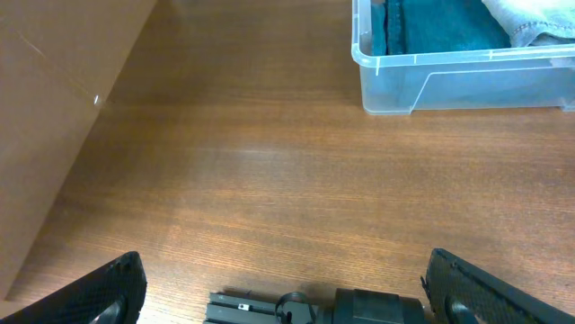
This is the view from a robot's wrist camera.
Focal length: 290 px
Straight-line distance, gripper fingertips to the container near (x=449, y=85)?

Roughly 0.371m.

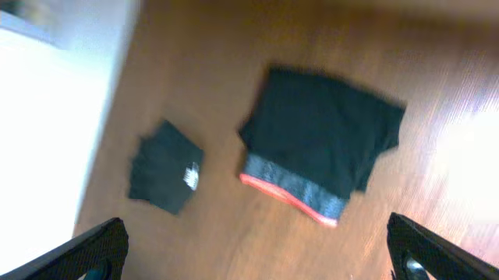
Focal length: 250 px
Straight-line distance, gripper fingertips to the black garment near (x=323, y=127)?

Roughly 0.326m.

